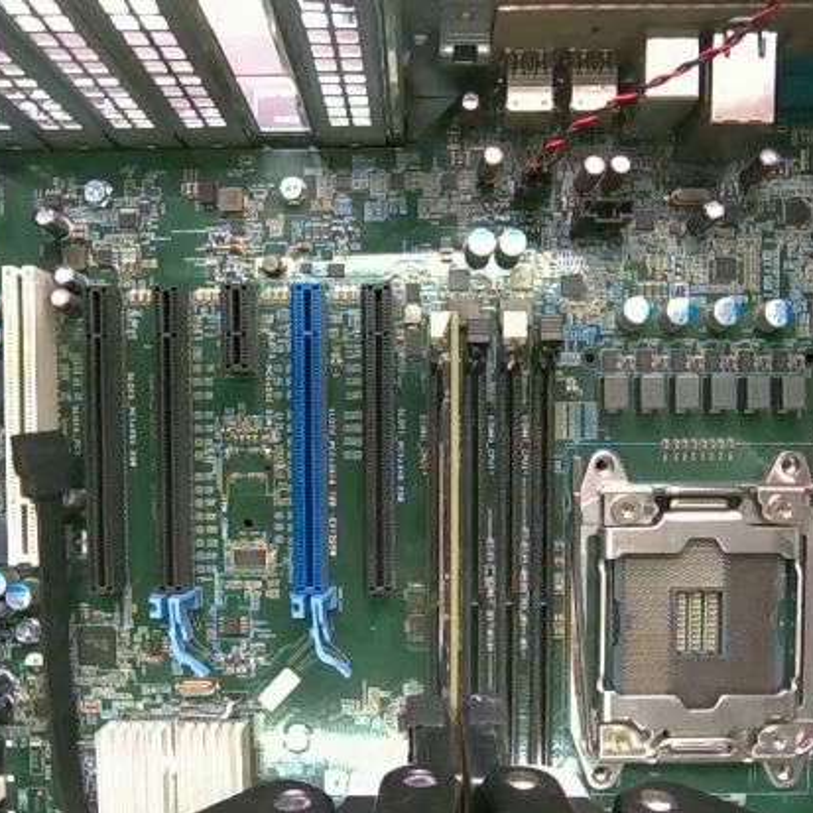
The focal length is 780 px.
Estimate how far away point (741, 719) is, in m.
0.230
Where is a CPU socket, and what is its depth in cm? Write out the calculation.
Pixel: (697, 579)
Endpoints: (696, 487), (696, 762)
Size in the image = 762 − 487 = 275 px
True size ≈ 8.3 cm
Distance from the camera = focal length × true size ÷ size in the image = 780 × 8.3 ÷ 275 = 23.5 cm
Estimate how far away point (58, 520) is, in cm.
22.1
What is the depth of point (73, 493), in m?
0.226
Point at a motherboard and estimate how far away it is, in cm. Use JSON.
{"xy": [418, 432], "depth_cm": 23.3}
